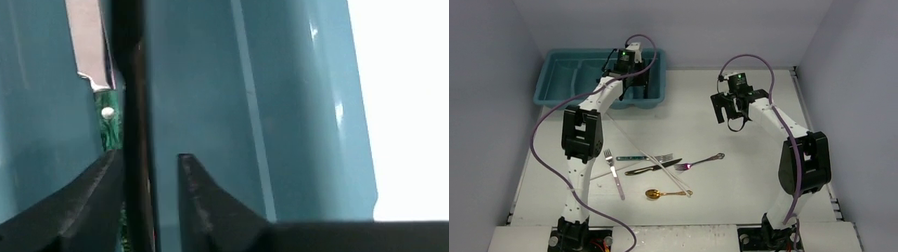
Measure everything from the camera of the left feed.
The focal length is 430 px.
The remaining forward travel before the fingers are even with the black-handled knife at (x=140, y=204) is 1.9 cm.
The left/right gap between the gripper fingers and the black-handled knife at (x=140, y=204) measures 0.8 cm left.
